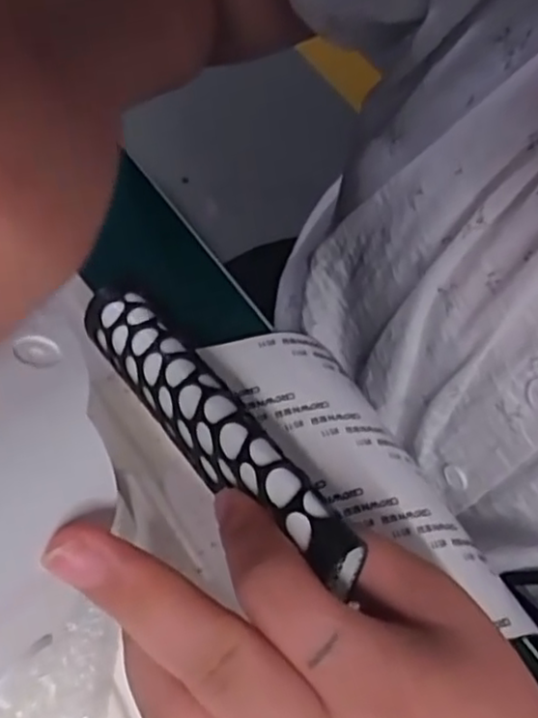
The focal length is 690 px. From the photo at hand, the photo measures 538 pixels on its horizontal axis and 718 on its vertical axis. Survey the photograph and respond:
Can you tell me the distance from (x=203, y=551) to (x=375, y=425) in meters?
0.08

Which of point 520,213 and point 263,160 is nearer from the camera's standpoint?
point 520,213

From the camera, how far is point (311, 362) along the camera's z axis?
0.918 feet

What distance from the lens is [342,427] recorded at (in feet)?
0.86

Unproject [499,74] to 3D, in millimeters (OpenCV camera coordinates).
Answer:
(75, -92, 229)

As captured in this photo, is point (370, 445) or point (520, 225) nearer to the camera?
point (520, 225)

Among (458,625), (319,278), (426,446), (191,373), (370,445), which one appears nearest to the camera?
(458,625)

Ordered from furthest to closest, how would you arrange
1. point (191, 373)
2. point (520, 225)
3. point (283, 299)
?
point (283, 299) > point (520, 225) > point (191, 373)

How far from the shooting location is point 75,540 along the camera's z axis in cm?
13.7

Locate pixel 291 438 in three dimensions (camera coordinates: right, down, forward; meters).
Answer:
(0.008, 0.030, 0.257)

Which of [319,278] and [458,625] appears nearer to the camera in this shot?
[458,625]

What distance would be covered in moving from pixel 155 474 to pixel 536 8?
197 millimetres

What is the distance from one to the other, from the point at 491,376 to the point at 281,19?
16.6 centimetres

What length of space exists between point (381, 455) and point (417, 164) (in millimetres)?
107

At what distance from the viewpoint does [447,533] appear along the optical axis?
0.25 metres

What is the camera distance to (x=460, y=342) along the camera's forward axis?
0.26 metres

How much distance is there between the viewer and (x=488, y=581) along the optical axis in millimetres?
249

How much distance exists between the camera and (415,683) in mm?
152

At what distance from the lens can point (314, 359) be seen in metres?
0.28

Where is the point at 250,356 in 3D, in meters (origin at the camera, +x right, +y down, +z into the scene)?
(-0.007, -0.001, 0.275)

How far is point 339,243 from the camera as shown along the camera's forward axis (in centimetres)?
32.1

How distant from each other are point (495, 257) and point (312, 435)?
0.09m

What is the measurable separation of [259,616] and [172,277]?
16.2cm
